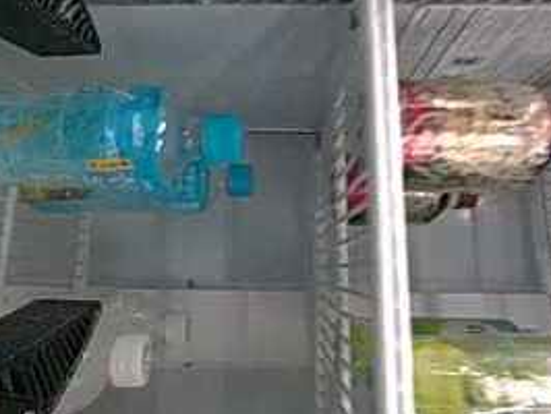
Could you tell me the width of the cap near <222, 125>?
1.0 in.
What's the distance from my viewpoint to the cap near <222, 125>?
10.5 in.
